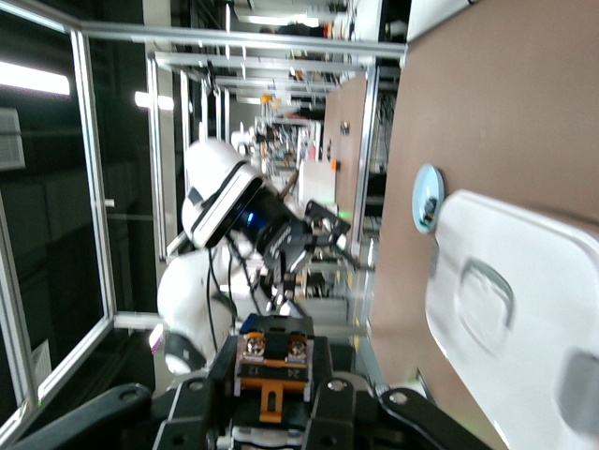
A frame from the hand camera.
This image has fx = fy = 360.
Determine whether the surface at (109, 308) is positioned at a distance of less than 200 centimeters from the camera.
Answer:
Yes.
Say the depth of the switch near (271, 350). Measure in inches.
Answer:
5.1 inches.
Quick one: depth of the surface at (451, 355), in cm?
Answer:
50.6 centimeters.
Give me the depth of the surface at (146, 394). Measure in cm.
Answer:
11.2 centimeters.
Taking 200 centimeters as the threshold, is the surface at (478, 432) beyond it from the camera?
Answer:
No.
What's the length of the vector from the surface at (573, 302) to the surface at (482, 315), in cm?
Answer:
14.4 centimeters.
